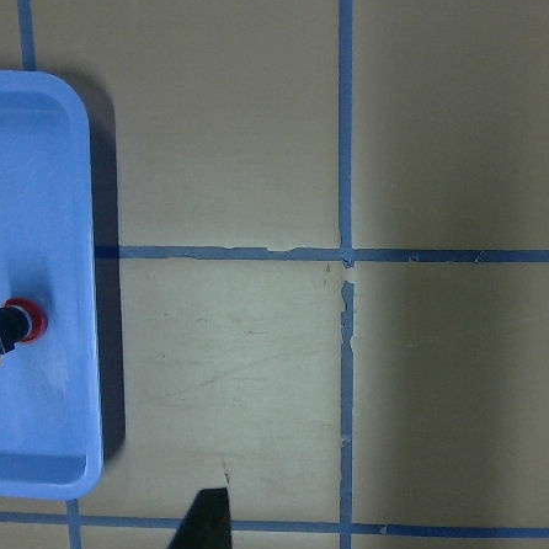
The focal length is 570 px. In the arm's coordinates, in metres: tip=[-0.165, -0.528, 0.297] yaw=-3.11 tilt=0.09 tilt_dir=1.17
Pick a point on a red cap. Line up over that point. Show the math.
Red cap: at (36, 314)
Spot straight below the gripper: (384, 295)
Gap right in the image ≈ -0.282 m
Gap up in the image ≈ -0.013 m
Image right, in the arm's axes = (cos(yaw), sin(yaw)) = (cos(-3.11), sin(-3.11)) = (-1.000, -0.032)
Image up, in the arm's axes = (-sin(yaw), cos(yaw)) = (0.032, -1.000)
Move = gap right × image right + gap up × image up = -0.282 × (-1.000, -0.032) + (-0.013) × (0.032, -1.000) = (0.282, 0.022) m
Target = tip + move = (-0.165, -0.528) + (0.282, 0.022) = (0.117, -0.506) m
Distance to move = √(0.282² + 0.022²) = 0.283 m
Already lined up (within 0.02 m)? 0.283 ≥ 0.02, so no
